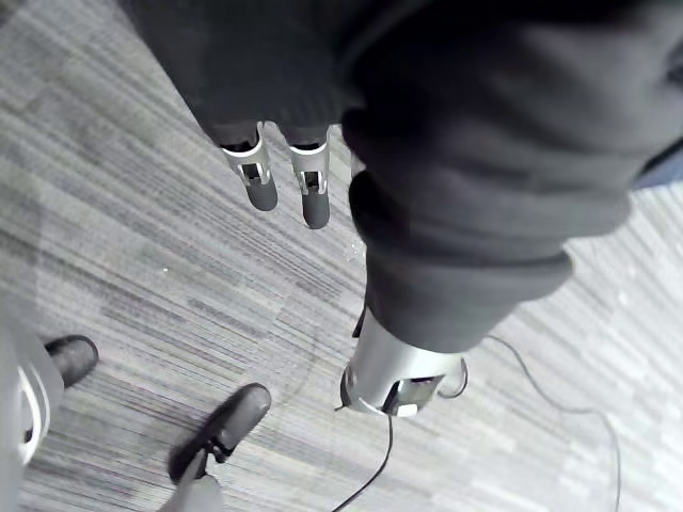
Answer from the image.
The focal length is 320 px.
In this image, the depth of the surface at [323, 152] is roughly 157 millimeters.
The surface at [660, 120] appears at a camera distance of 52 millimeters.
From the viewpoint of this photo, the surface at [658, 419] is 1074 millimeters away.
